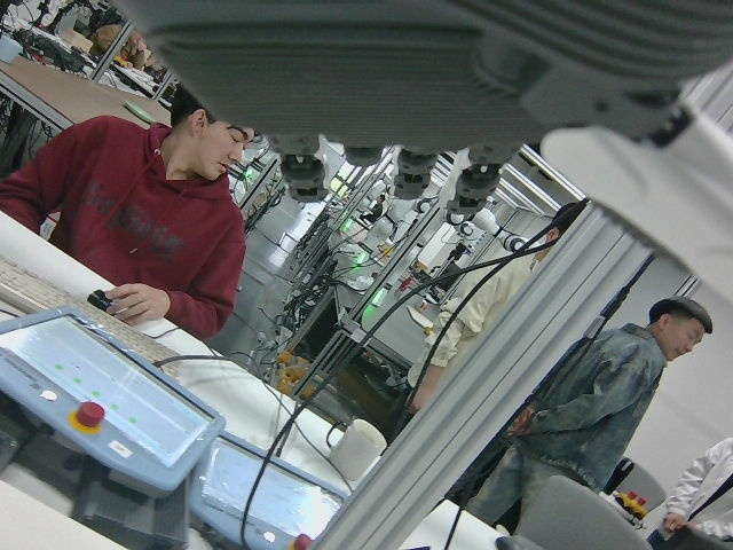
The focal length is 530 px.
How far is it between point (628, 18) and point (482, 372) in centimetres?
42.9

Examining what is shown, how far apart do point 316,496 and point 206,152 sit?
84.6 cm

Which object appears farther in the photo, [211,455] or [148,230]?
[148,230]

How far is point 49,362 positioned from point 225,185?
0.853 m

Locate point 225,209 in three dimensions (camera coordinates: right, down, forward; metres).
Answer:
(-0.381, -0.170, 1.409)

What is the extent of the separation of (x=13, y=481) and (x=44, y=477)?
0.038 metres

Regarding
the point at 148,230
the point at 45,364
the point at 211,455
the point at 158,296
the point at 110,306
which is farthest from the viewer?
the point at 148,230

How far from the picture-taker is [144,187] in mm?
1292

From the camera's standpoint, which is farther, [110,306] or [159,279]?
[159,279]

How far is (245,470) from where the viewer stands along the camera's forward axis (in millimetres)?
831

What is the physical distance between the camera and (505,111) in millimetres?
92

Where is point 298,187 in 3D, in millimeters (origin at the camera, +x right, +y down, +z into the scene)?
(-24, -29, 181)

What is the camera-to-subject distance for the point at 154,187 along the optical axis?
130.2cm

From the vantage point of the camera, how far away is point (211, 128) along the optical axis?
127.9 cm

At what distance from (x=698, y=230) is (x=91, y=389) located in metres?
0.703

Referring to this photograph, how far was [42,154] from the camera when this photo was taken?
1276 mm

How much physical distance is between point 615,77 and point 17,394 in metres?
0.662

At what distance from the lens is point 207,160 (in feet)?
4.310

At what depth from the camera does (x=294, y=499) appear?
0.854m

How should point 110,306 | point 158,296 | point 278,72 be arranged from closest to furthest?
1. point 278,72
2. point 110,306
3. point 158,296

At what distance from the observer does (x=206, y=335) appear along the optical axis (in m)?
1.337

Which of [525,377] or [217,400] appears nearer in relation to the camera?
[525,377]

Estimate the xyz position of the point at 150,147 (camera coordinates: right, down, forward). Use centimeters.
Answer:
(-55.3, -31.9, 134.4)
